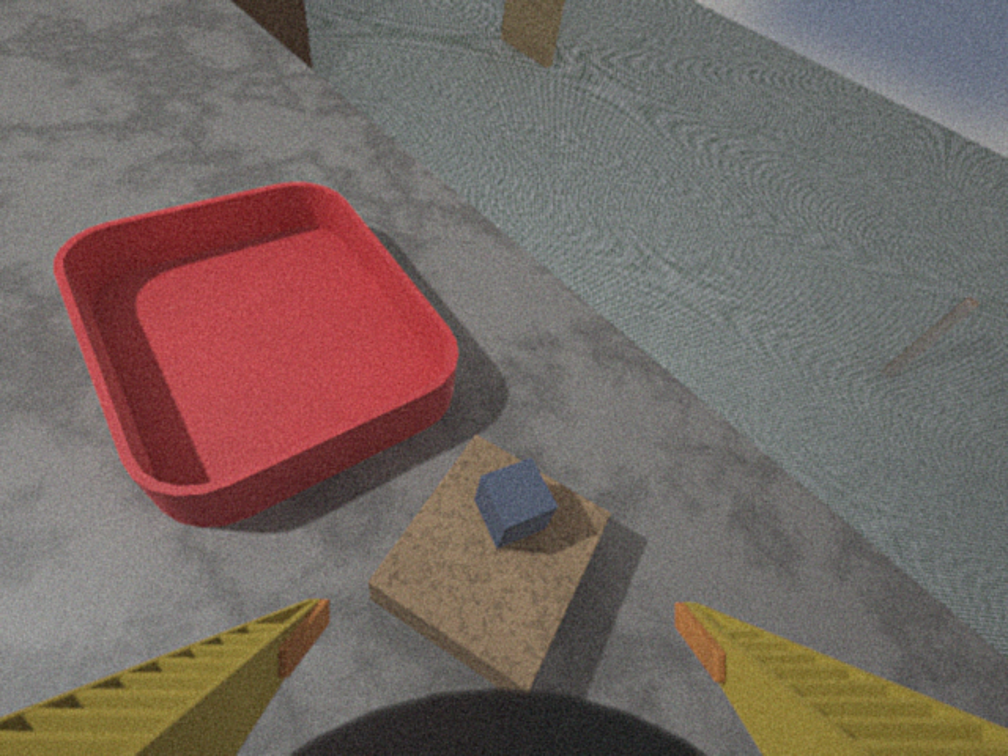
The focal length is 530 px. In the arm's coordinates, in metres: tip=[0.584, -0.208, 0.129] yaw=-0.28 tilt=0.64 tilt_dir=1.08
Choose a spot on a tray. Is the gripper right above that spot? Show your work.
Tray: pixel (251, 347)
Spot straight below the gripper: (446, 701)
Offset right in the image ~ -0.170 m
Offset up in the image ~ 0.233 m
Image right, in the arm's axes = (cos(yaw), sin(yaw)) = (cos(-0.28), sin(-0.28)) = (0.961, -0.276)
Image up, in the arm's axes = (-sin(yaw), cos(yaw)) = (0.276, 0.961)
Move = offset right * image right + offset up * image up = -0.170 * (0.961, -0.276) + 0.233 * (0.276, 0.961) = (-0.099, 0.271) m
Target = tip + move = (0.584, -0.208) + (-0.099, 0.271) = (0.485, 0.063) m
Distance to move = sqrt((-0.099)**2 + 0.271**2) = 0.289 m
Lined up (within 0.02 m)? 0.289 >= 0.02, so no
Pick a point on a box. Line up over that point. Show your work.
Box: pixel (484, 581)
Spot straight below the gripper: (446, 701)
Offset right in the image ~ 0.014 m
Offset up in the image ~ 0.055 m
Image right, in the arm's axes = (cos(yaw), sin(yaw)) = (cos(-0.28), sin(-0.28)) = (0.961, -0.276)
Image up, in the arm's axes = (-sin(yaw), cos(yaw)) = (0.276, 0.961)
Move = offset right * image right + offset up * image up = 0.014 * (0.961, -0.276) + 0.055 * (0.276, 0.961) = (0.029, 0.049) m
Target = tip + move = (0.584, -0.208) + (0.029, 0.049) = (0.613, -0.159) m
Distance to move = sqrt(0.029**2 + 0.049**2) = 0.057 m
Lined up already (within 0.02 m)? 0.057 >= 0.02, so no
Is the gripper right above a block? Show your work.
Block: pixel (514, 503)
Spot straight below the gripper: (446, 701)
Offset right in the image ~ 0.026 m
Offset up in the image ~ 0.089 m
Image right, in the arm's axes = (cos(yaw), sin(yaw)) = (cos(-0.28), sin(-0.28)) = (0.961, -0.276)
Image up, in the arm's axes = (-sin(yaw), cos(yaw)) = (0.276, 0.961)
Move = offset right * image right + offset up * image up = 0.026 * (0.961, -0.276) + 0.089 * (0.276, 0.961) = (0.050, 0.078) m
Target = tip + move = (0.584, -0.208) + (0.050, 0.078) = (0.634, -0.130) m
Distance to move = sqrt(0.050**2 + 0.078**2) = 0.093 m
Lined up (within 0.02 m)? 0.093 >= 0.02, so no
